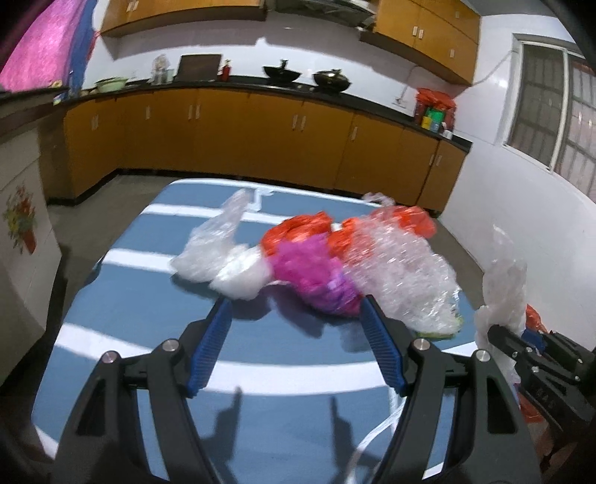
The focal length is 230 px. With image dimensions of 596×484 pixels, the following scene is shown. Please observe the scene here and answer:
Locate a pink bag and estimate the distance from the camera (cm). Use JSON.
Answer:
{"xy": [316, 276], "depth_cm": 21.2}

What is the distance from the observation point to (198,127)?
1.393m

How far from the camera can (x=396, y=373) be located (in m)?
0.064

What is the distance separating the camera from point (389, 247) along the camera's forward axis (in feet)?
0.677

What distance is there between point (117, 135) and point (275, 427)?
83.91 inches

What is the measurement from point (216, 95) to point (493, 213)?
2.253 m

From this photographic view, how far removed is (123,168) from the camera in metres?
1.471

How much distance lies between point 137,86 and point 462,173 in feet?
9.436

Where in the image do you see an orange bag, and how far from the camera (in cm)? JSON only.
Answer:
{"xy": [298, 227], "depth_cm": 28.8}

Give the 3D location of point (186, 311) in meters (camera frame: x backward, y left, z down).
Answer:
(-0.206, 0.111, 0.069)

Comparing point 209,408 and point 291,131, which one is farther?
point 291,131

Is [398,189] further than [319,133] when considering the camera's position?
Yes

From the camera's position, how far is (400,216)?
26.4 cm

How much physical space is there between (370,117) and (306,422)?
1.754 m

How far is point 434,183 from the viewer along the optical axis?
69.10 inches

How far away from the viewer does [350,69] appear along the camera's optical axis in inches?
63.99

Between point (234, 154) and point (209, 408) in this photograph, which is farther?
point (234, 154)

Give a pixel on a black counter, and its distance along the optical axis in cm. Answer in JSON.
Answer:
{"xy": [260, 89], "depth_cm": 128.8}

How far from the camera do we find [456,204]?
174.9 cm

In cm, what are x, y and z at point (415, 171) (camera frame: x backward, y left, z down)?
(-169.1, -101.0, -60.7)

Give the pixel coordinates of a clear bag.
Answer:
(216, 246)
